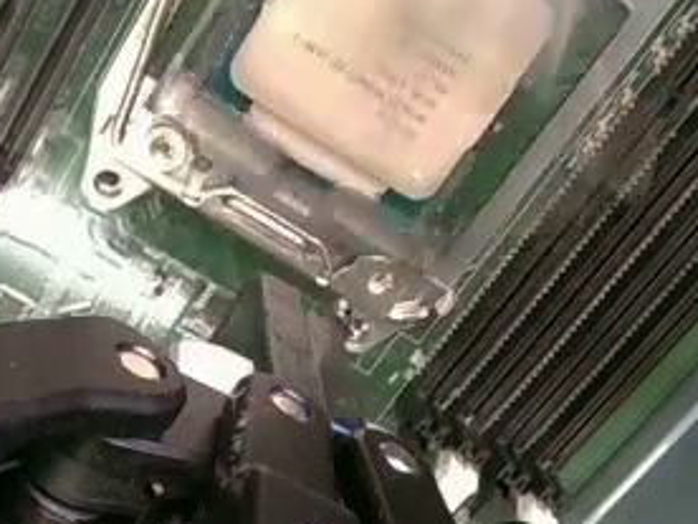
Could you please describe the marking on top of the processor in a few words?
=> Faint lines of printed text
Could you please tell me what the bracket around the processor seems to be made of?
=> It seems to be made of shiny, silver-coloured metal.
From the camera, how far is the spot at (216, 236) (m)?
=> 0.192 metres
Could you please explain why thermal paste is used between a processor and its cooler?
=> It fills tiny air gaps so that heat passes more easily from the processor to the cooler.
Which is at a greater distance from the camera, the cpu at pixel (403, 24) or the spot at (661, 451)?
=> the spot at (661, 451)
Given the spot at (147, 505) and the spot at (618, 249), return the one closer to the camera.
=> the spot at (147, 505)
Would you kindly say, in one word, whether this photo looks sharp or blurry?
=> Blurry
